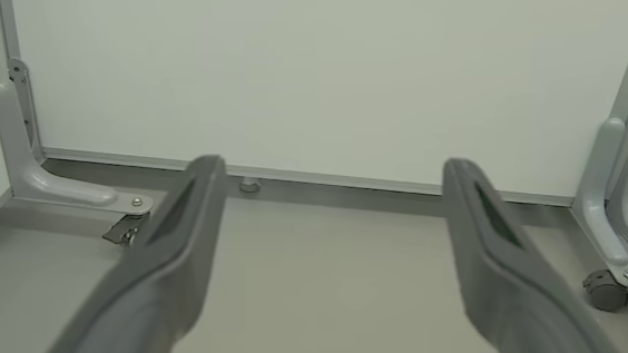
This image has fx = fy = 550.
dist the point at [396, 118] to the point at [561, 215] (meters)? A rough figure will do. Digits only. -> 0.40
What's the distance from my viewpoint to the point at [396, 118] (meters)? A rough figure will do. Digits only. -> 0.89
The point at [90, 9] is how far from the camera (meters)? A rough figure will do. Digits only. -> 0.80
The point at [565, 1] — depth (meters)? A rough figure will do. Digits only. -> 0.78
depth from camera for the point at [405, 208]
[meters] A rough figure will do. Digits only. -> 1.01
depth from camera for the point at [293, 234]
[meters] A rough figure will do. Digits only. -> 0.93
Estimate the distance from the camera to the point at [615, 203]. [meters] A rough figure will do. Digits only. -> 0.93
